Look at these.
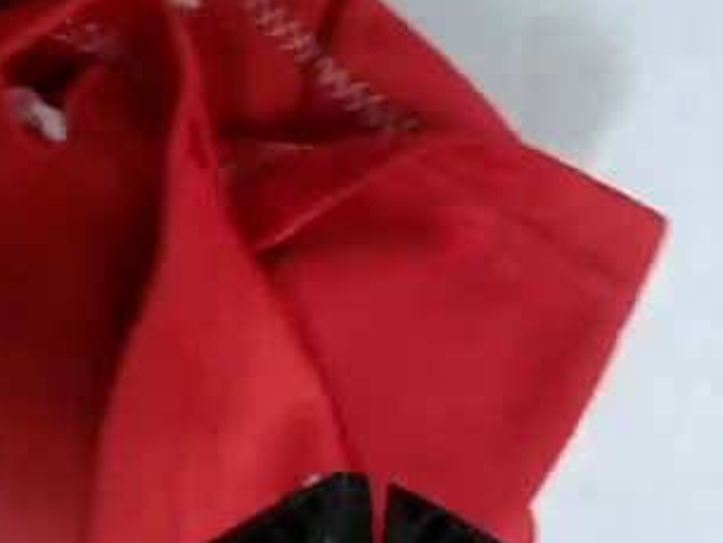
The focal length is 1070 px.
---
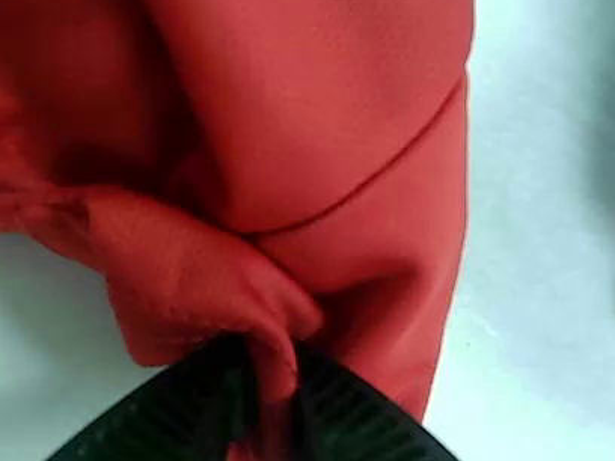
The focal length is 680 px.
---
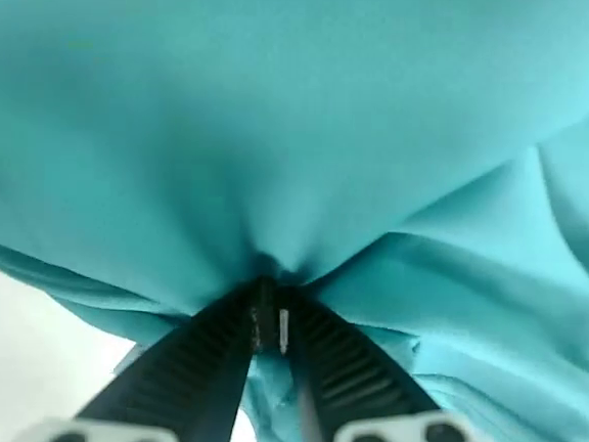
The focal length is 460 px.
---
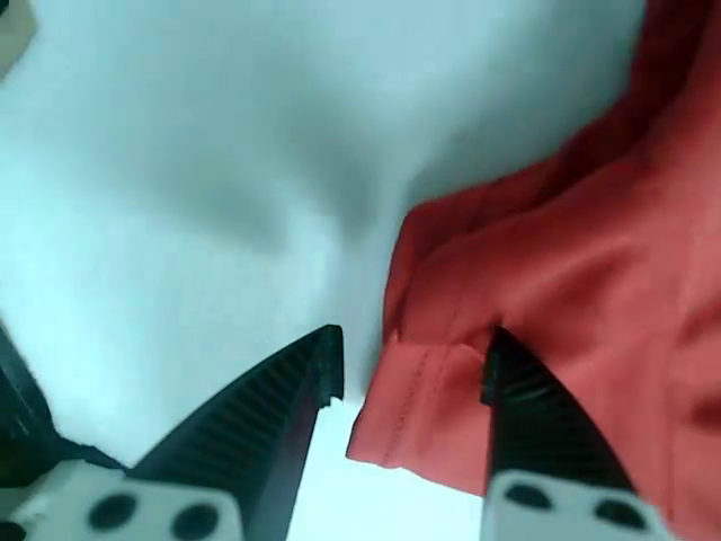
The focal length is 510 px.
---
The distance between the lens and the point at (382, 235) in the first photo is 0.159 m.
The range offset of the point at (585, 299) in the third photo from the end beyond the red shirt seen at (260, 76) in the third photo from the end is 0.042 m.
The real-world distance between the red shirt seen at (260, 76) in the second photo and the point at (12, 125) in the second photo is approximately 0.044 m.
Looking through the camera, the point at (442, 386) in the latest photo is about 0.141 m away.
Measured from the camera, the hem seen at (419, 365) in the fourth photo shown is 0.139 m away.
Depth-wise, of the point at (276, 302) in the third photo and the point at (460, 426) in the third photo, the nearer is the point at (460, 426) in the third photo.
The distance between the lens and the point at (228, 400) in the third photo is 0.100 m.
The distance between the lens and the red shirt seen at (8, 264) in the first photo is 0.153 m.
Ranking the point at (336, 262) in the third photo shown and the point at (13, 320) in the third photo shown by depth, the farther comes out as the point at (13, 320) in the third photo shown.
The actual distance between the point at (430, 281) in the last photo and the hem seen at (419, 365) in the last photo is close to 0.026 m.
